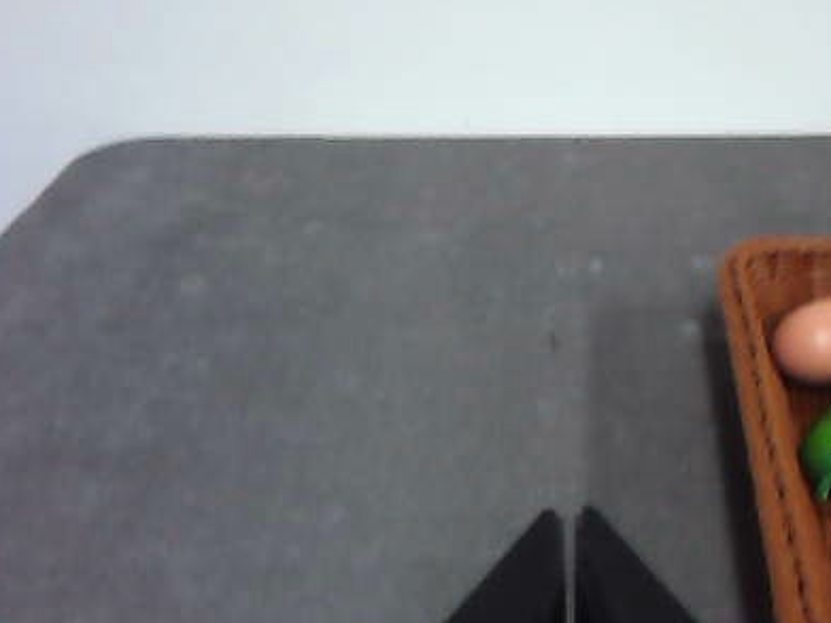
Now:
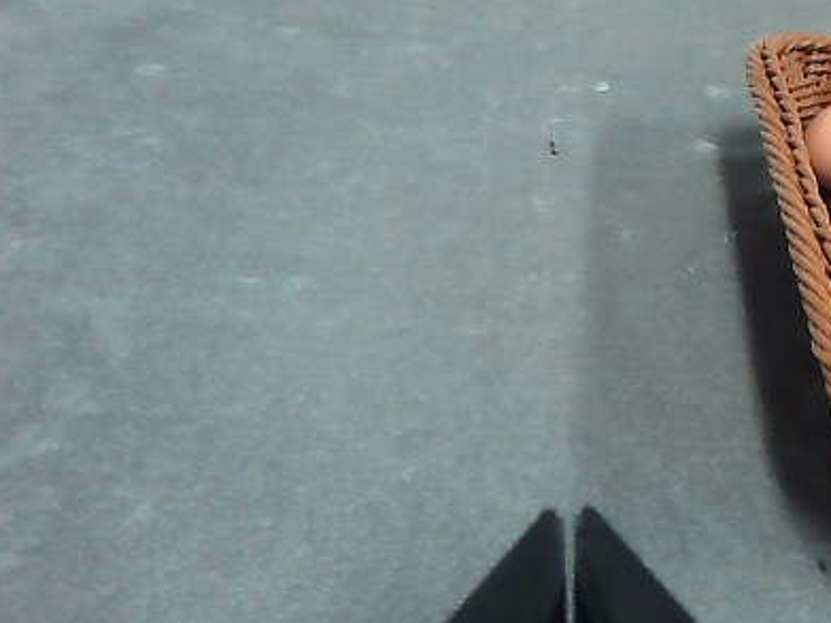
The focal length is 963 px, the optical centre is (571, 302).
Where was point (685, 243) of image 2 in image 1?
[674, 441]
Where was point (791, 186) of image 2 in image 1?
[757, 427]
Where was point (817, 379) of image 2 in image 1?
hidden
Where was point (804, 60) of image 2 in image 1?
[771, 264]
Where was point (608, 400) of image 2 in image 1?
hidden
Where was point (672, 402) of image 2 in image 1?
hidden
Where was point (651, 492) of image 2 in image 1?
out of view
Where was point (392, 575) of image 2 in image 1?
out of view
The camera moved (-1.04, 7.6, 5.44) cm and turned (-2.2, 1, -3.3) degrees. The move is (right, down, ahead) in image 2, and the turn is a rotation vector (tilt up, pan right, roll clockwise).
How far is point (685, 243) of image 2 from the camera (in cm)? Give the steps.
In image 1: (674, 441)
Lens distortion: small
Corrected for the turn = (674, 441) rotated by (2.2, -1, 3.3) degrees = (650, 408)
Disparity in y = 408 - 243 = 165 px
Pixels from centre = 408 - 302 = 106 px
Depth = (focal length × move down - pixels from centre × move ahead) / disparity = (963 × 7.6 - 106 × 5.44) / 165 = (7318.8 - 576.64) / 165 = 6742.16 / 165 = 40.9 cm
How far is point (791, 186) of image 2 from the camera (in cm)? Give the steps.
In image 1: (757, 427)
Lens distortion: small
Corrected for the turn = (757, 427) rotated by (2.2, -1, 3.3) degrees = (732, 399)
Disparity in y = 399 - 186 = 213 px
Pixels from centre = 399 - 302 = 97 px
Depth = (focal length × move down - pixels from centre × move ahead) / disparity = (963 × 7.6 - 97 × 5.44) / 213 = (7318.8 - 527.68) / 213 = 6791.12 / 213 = 31.9 cm
